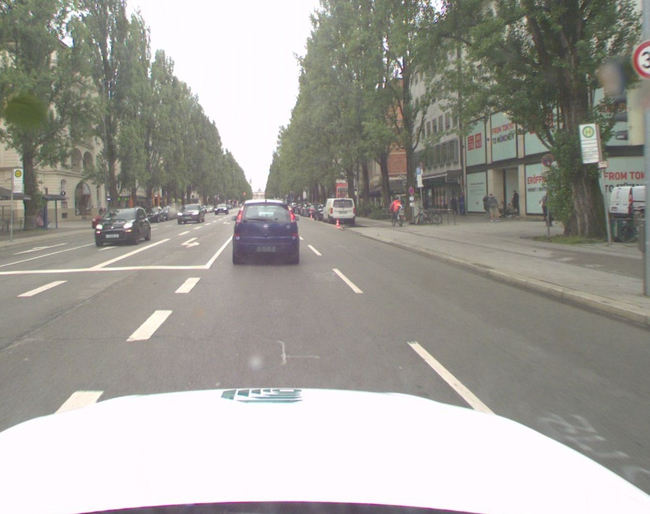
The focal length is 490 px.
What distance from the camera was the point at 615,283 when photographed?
9.38m

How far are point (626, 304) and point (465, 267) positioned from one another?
4.69 m

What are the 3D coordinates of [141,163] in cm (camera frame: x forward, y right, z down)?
(6246, -2488, -1225)

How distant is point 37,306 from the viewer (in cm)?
714

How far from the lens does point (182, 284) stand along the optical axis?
30.4 ft

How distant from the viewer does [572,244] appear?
16107 mm

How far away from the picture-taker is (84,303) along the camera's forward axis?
24.2 ft

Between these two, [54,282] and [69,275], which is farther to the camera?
[69,275]

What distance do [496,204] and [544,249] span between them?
17807mm

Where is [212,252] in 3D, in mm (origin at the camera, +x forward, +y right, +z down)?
(14944, -3558, -137)

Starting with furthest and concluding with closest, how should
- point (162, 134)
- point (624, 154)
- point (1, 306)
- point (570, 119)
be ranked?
point (162, 134) → point (624, 154) → point (570, 119) → point (1, 306)

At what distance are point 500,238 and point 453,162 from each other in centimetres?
2791

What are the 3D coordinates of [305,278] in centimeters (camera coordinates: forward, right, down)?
(1030, -49, 40)

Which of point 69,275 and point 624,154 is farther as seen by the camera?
point 624,154

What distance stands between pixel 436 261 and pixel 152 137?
6517 cm

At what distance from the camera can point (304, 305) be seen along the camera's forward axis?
760 centimetres

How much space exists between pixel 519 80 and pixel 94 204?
5787cm

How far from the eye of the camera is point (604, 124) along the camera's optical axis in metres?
29.0

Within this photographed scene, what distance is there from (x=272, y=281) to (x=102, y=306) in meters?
3.39

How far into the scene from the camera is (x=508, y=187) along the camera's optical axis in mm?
38580

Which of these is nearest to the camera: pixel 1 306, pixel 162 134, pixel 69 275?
pixel 1 306

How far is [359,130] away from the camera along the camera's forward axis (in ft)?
133

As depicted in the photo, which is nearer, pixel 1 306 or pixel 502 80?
pixel 1 306
